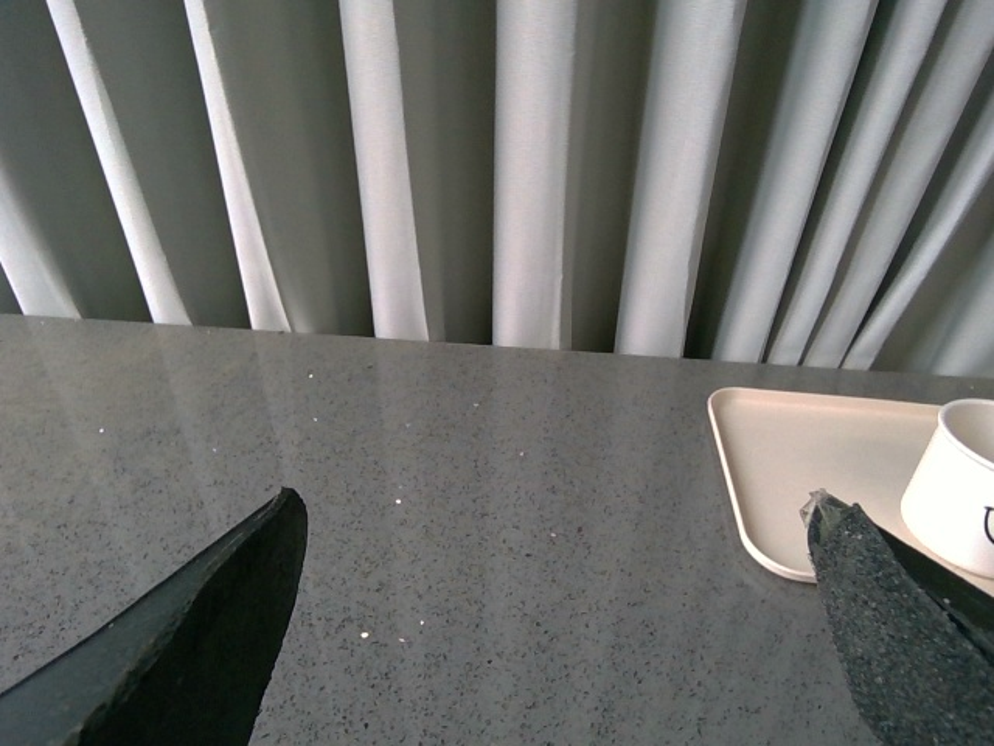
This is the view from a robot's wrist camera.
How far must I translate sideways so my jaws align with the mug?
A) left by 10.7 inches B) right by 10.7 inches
B) right by 10.7 inches
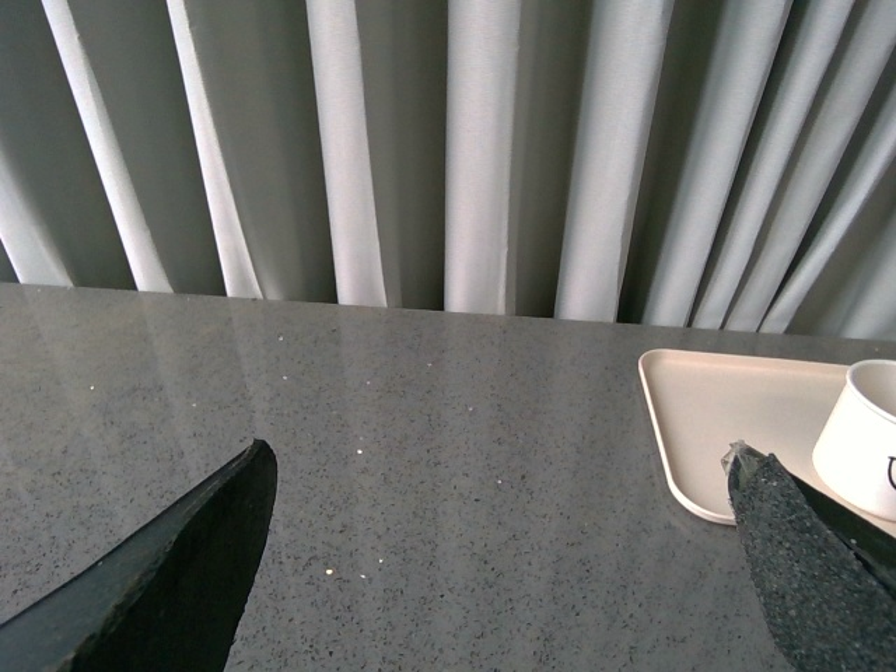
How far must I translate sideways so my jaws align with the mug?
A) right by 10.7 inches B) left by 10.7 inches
A) right by 10.7 inches
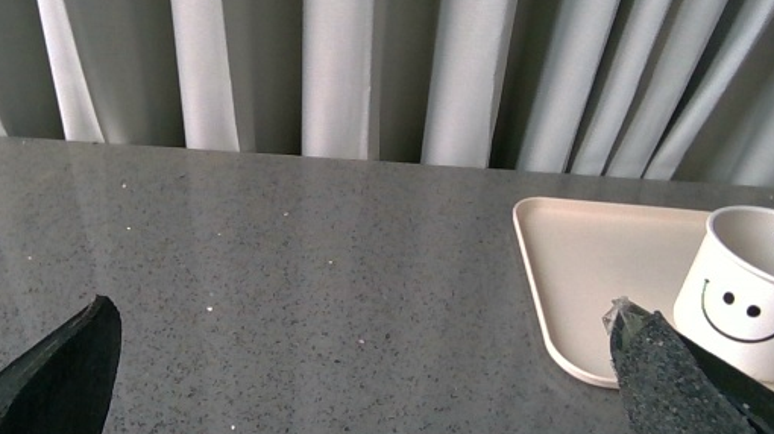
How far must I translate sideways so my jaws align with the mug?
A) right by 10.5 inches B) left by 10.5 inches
A) right by 10.5 inches
